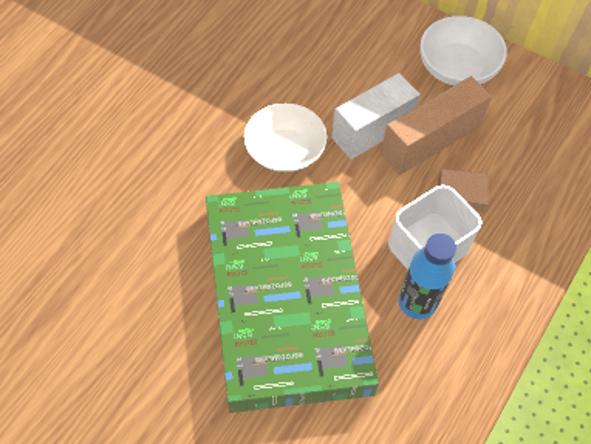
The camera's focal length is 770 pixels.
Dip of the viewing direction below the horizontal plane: 59 degrees
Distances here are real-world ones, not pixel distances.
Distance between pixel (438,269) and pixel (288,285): 0.167 m
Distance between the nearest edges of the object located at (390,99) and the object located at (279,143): 0.011 m
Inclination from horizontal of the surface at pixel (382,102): 1 degree
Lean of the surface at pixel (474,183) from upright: 90 degrees
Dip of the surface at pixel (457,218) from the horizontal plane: 89 degrees
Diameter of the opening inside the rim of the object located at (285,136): 0.099 m
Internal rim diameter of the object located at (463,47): 0.106 m
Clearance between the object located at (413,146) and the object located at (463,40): 0.019 m
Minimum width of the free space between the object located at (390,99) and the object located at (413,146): 0.014 m
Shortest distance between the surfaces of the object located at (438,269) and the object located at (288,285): 0.048 m
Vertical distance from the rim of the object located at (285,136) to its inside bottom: 0.025 m
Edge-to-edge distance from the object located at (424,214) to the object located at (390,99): 0.116 m
